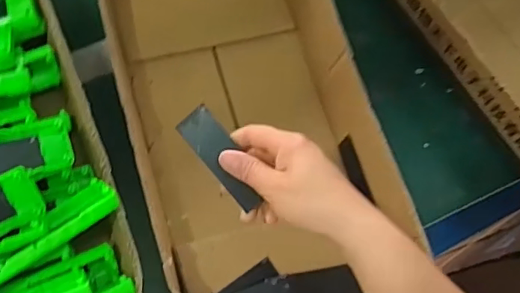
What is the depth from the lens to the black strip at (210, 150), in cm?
42.7
